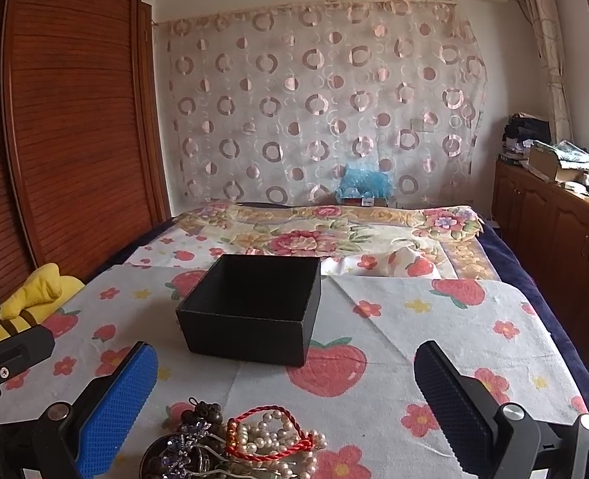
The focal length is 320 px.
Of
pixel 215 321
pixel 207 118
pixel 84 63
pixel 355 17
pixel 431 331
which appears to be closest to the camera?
pixel 215 321

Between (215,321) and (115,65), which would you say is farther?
(115,65)

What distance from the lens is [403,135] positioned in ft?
6.487

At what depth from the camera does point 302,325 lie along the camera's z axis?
26.9 cm

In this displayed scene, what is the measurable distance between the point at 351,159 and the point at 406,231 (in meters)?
0.996

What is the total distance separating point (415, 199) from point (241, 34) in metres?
1.694

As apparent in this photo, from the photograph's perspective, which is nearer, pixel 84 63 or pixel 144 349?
pixel 144 349

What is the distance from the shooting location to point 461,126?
1.834 m

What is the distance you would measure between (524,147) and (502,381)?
78.98 inches

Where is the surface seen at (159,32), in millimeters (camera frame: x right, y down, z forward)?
(-1035, -1634, 1907)

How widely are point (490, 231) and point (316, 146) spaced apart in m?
1.302

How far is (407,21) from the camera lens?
1641mm

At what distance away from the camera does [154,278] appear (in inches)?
18.41

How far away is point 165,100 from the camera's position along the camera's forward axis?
6.949 ft

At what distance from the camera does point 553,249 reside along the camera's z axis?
48.02 inches

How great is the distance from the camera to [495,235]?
3.856ft

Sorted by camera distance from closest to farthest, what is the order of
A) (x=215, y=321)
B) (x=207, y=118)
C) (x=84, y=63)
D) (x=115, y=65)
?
1. (x=215, y=321)
2. (x=84, y=63)
3. (x=115, y=65)
4. (x=207, y=118)

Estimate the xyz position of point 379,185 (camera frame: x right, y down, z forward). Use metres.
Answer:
(0.575, -0.366, 2.061)

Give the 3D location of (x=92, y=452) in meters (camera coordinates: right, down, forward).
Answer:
(-0.051, 0.053, 0.054)

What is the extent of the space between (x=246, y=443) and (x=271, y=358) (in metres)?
0.111

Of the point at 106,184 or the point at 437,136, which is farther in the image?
the point at 437,136

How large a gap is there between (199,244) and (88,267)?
0.452 meters

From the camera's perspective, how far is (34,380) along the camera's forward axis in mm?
249
